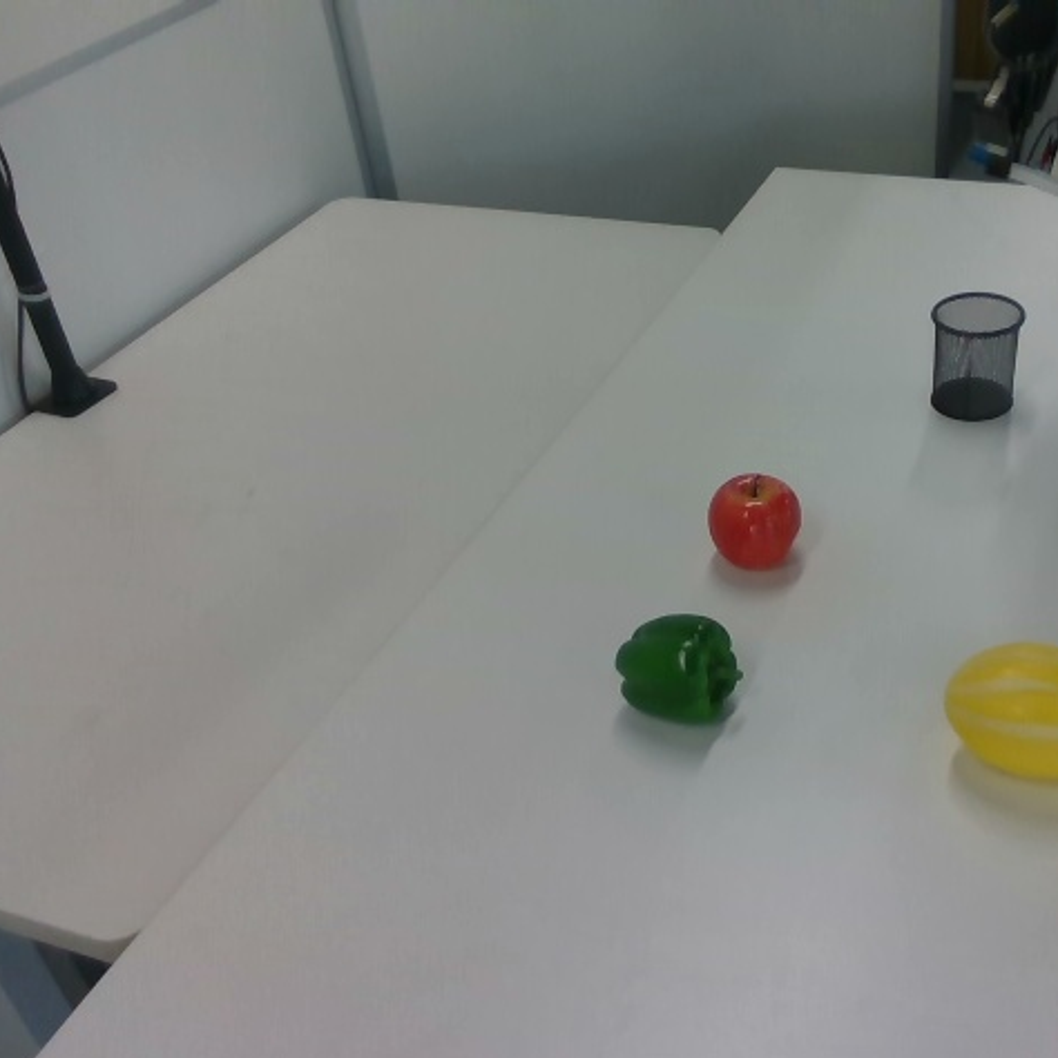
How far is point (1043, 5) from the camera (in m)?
1.08
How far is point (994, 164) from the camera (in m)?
1.21
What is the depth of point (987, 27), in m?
1.12
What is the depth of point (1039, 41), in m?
1.10
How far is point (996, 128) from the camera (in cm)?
115.0
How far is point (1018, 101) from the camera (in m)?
1.16
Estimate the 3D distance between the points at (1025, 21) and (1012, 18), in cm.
1.1
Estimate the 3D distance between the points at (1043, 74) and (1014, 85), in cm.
4.7
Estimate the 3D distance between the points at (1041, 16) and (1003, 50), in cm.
4.2
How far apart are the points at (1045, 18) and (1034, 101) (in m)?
0.10
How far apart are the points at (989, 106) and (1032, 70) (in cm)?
5.2
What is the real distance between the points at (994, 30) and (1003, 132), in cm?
8.3
